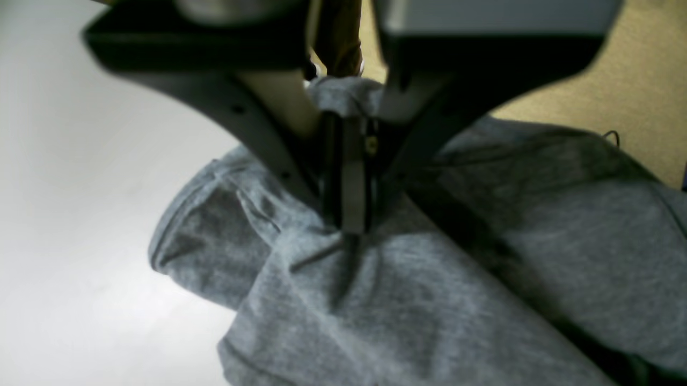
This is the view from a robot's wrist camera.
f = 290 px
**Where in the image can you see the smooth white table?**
75,215

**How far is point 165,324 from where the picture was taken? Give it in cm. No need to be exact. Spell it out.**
eighteen centimetres

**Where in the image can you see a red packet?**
not visible

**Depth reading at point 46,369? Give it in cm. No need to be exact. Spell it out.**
eighteen centimetres

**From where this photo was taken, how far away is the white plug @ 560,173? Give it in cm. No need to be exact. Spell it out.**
not in frame

